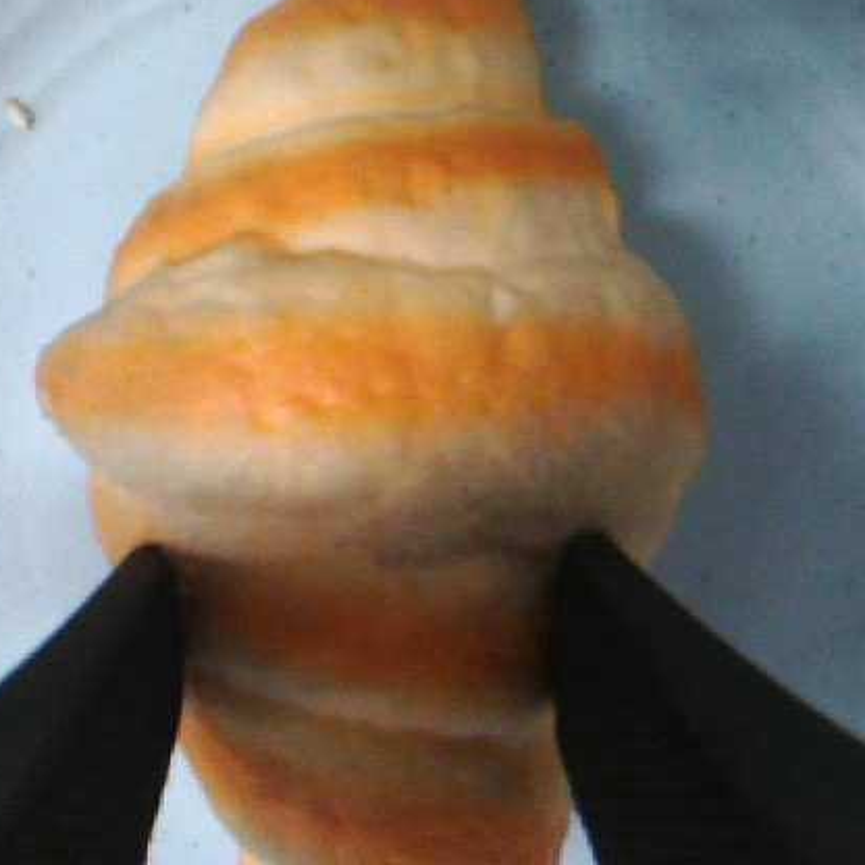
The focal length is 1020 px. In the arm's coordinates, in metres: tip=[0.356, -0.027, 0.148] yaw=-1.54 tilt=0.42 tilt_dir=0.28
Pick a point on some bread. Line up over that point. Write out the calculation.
Bread: at (377, 387)
Going straight down, the gripper lands at: (381, 621)
Gap right in the picture ≈ 0.002 m
Gap up in the picture ≈ 0.026 m
Picture right, in the arm's axes = (cos(yaw), sin(yaw)) = (cos(-1.54), sin(-1.54)) = (0.031, -1.000)
Picture up, in the arm's axes = (-sin(yaw), cos(yaw)) = (1.000, 0.031)
Move = gap right × picture right + gap up × picture up = 0.002 × (0.031, -1.000) + 0.026 × (1.000, 0.031) = (0.026, -0.001) m
New position = tip + move = (0.356, -0.027) + (0.026, -0.001) = (0.382, -0.028) m
Length of the move = √(0.026² + (-0.001)²) = 0.026 m
Already lined up (within 0.02 m)? 0.026 ≥ 0.02, so no
